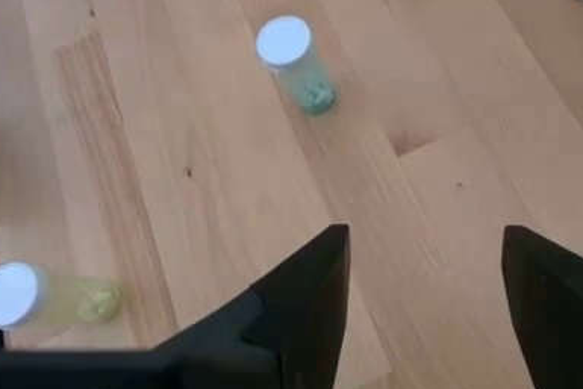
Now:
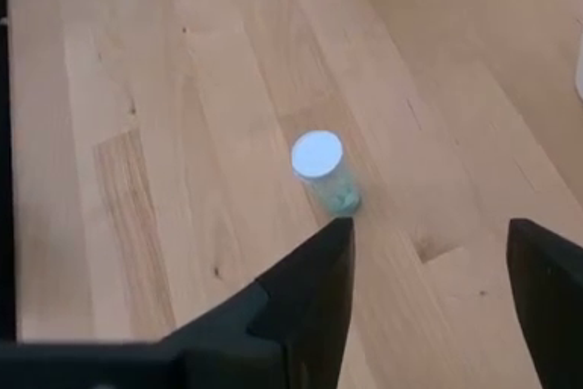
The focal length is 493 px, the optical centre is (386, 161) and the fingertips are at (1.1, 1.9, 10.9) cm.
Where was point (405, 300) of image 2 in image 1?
[381, 194]
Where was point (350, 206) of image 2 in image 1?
[323, 102]
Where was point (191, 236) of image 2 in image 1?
[161, 140]
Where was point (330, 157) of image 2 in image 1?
[298, 45]
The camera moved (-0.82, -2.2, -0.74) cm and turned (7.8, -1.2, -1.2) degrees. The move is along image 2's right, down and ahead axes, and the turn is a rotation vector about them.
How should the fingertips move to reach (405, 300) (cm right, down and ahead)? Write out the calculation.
In image 1: (381, 194)
Lens distortion: small
With the camera's turn undone = (381, 194) rotated by (-7.8, 1.2, 1.2) degrees = (390, 262)
Shift in y = 262 − 300 = -38 px
Pixels from centre = 262 − 161 = 101 px
Depth = (focal length × move down − pixels from centre × move ahead) ÷ shift = (493 × (-2.2) − 101 × (-0.74)) ÷ (-38) = (-1084.6 − (-74.74)) ÷ (-38) = -1009.86 ÷ (-38) = 26.6 cm
Right of the camera = (x − centre x) × depth ÷ focal length = (405 − 386) × 26.6 ÷ 493 = 1.0 cm
Down from the camera = (y − centre y) × depth ÷ focal length = (300 − 161) × 26.6 ÷ 493 = 7.5 cm
Offset = (right, down, depth) − fingertips = (1.0, 7.5, 26.6) − (1.1, 1.9, 10.9) = (-0.1, 5.6, 15.7) cm
If I closed now, would that point be between the fingertips? no
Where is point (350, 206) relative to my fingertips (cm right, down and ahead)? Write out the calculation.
In image 1: (323, 102)
Lens distortion: small
With the camera's turn undone = (323, 102) rotated by (-7.8, 1.2, 1.2) degrees = (334, 168)
Shift in y = 168 − 206 = -38 px
Pixels from centre = 168 − 161 = 7 px
Depth = (focal length × move down − pixels from centre × move ahead) ÷ shift = (493 × (-2.2) − 7 × (-0.74)) ÷ (-38) = (-1084.6 − (-5.18)) ÷ (-38) = -1079.42 ÷ (-38) = 28.4 cm
Right of the camera = (x − centre x) × depth ÷ focal length = (350 − 386) × 28.4 ÷ 493 = -2.1 cm
Down from the camera = (y − centre y) × depth ÷ focal length = (206 − 161) × 28.4 ÷ 493 = 2.6 cm
Offset = (right, down, depth) − fingertips = (-2.1, 2.6, 28.4) − (1.1, 1.9, 10.9) = (-3.2, 0.7, 17.5) cm
If I closed now, would that point be between the fingertips? no
